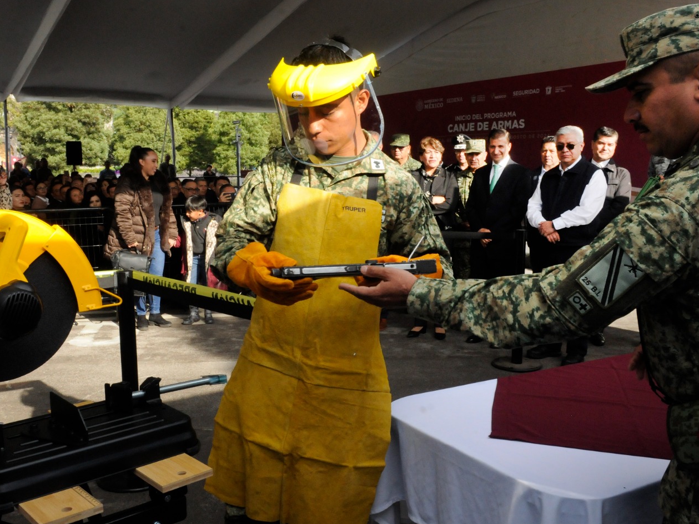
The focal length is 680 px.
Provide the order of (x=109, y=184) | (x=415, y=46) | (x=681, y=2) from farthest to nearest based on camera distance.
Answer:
(x=415, y=46) > (x=109, y=184) > (x=681, y=2)

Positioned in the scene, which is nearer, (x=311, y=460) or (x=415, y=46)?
(x=311, y=460)

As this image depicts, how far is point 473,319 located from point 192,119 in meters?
51.0

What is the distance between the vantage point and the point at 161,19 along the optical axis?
11.4 meters

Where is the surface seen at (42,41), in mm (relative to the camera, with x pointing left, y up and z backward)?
(5013, 3594, -11049)

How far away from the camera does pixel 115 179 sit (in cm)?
1201

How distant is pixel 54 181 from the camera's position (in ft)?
39.9

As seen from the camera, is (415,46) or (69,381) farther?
(415,46)

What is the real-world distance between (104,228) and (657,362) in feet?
27.2

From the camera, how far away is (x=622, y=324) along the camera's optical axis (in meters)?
7.52

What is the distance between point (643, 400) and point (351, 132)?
133cm

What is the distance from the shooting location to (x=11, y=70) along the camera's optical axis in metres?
12.7

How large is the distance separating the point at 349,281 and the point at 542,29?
9.40 meters

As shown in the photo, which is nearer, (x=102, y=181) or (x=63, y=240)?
(x=63, y=240)

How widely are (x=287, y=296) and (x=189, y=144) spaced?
51.1 m

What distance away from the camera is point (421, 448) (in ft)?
6.91

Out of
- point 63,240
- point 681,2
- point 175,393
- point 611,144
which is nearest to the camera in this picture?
point 63,240

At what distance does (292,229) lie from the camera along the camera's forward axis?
2216 millimetres

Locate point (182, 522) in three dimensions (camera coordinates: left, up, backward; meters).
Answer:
(0.81, -1.26, -3.28)

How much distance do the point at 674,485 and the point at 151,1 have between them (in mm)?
10906

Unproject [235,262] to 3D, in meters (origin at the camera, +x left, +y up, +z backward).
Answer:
(0.35, 0.00, -2.06)

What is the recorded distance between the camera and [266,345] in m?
2.24

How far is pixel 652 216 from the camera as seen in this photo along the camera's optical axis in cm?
133
